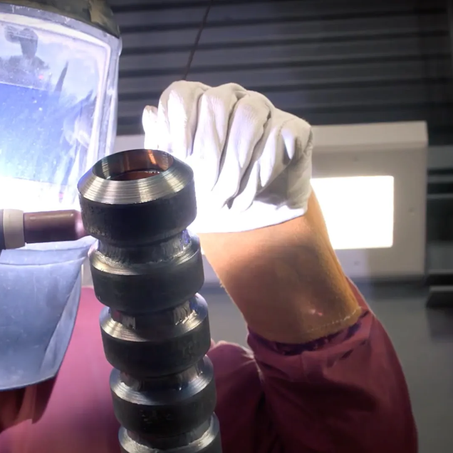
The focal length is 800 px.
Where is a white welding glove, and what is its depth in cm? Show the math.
Pixel: (235, 154)
Opposite edges: (162, 94), (304, 212)
Size in pixels = sqrt((304 - 162)^2 + (212 - 94)^2) = 185 px
True size ≈ 12.1 cm
Depth = focal length * true size / size in pixels = 800 * 12.1 / 185 = 52.3 cm
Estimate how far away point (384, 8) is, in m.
0.776
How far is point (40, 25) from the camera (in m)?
0.528
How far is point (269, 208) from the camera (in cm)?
55.0
